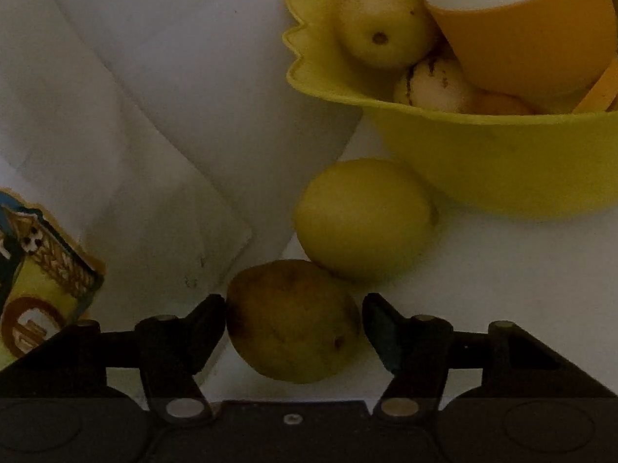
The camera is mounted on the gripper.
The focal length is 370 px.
To place the yellow bowl at (523, 156) at the yellow lemon, the robot would have to move it horizontally to the left in the image.
If the robot picked up the yellow bowl at (523, 156), it would carry it to the brownish pear by moving it to the left in the frame.
For the brownish pear versus the yellow lemon in the camera frame, the vertical direction is down.
The answer for where the yellow bowl at (523, 156) is vertically in the image relative to the brownish pear is up.
